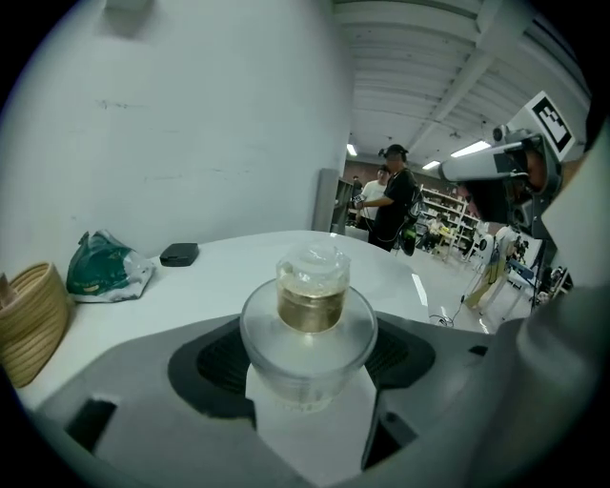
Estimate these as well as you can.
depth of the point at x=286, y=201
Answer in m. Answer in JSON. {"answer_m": 0.710}
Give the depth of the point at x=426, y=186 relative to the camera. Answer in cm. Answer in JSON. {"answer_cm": 338.3}
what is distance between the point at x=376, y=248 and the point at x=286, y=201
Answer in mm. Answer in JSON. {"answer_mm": 480}
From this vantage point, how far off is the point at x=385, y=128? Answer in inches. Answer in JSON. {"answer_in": 97.2}
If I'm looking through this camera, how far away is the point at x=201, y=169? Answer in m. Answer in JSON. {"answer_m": 0.296}
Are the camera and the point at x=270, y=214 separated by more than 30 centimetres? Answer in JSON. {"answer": true}
